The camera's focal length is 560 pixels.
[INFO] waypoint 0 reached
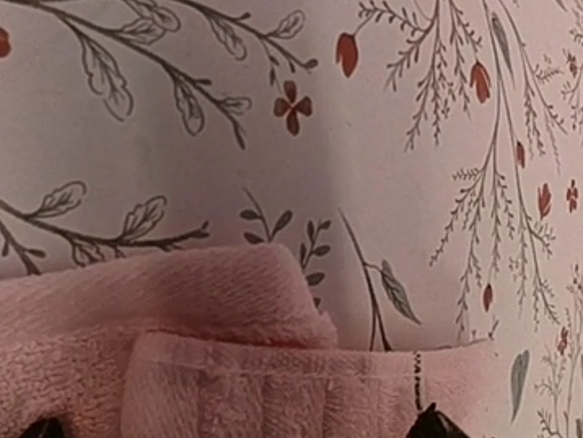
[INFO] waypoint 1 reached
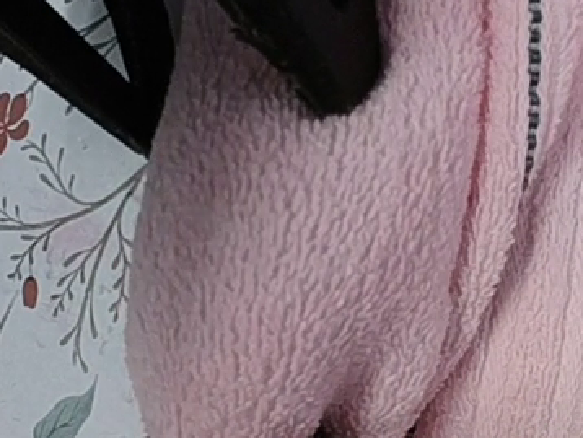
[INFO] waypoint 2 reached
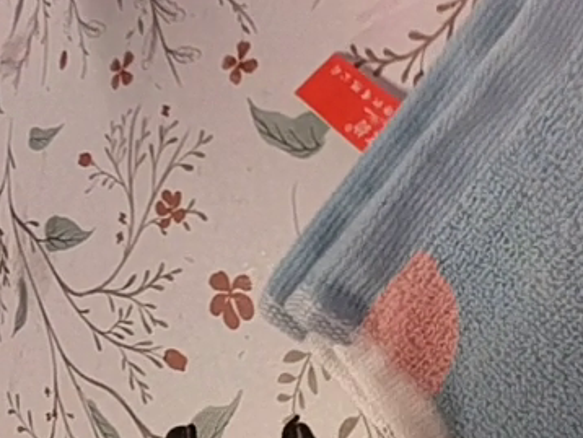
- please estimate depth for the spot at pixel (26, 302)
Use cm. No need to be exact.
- 21 cm.
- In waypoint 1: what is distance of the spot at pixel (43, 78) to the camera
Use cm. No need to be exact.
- 10 cm.
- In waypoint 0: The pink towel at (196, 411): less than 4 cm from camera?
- No.
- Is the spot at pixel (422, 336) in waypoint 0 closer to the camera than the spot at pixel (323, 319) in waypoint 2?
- No.
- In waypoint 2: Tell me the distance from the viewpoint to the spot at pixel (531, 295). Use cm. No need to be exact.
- 10 cm.
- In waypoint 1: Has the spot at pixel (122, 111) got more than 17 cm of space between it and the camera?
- No.
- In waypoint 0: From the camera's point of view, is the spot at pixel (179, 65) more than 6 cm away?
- Yes.
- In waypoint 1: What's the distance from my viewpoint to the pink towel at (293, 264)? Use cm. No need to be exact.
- 8 cm.
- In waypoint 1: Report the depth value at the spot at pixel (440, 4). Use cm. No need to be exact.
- 9 cm.
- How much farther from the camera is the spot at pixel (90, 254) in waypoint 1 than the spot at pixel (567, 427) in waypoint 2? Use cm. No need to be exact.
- 4 cm.
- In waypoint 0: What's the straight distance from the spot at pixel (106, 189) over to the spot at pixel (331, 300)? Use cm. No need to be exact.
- 7 cm.
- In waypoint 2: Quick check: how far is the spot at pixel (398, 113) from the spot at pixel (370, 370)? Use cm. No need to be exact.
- 5 cm.
